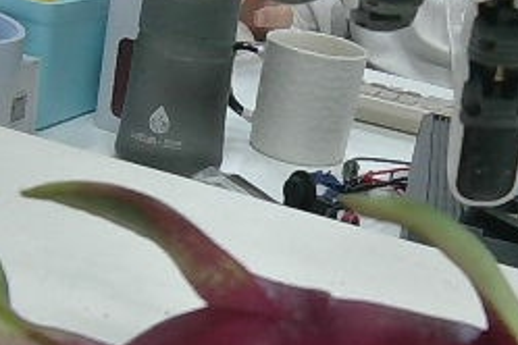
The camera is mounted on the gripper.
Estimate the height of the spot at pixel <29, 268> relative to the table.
Roughly 0.0 cm

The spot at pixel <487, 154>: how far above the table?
Roughly 12.8 cm

